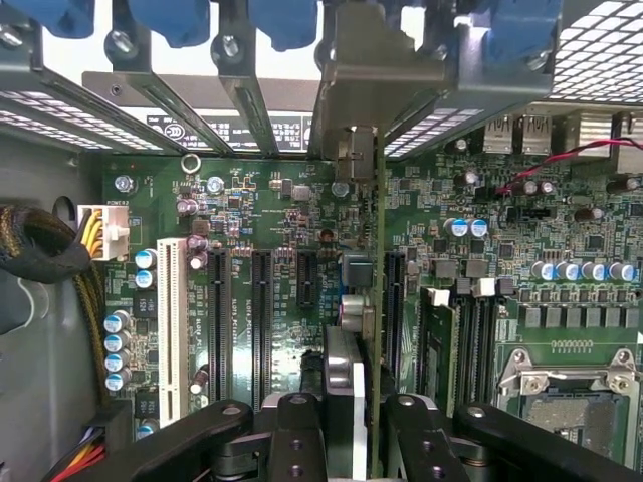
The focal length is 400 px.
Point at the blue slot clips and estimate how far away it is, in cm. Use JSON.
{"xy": [181, 18], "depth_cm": 6.6}
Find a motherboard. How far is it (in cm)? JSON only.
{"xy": [280, 216], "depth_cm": 18.7}
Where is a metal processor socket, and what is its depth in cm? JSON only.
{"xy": [568, 398], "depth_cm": 19.9}
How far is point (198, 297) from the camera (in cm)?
18.7
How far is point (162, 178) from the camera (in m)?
0.182
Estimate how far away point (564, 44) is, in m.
0.104
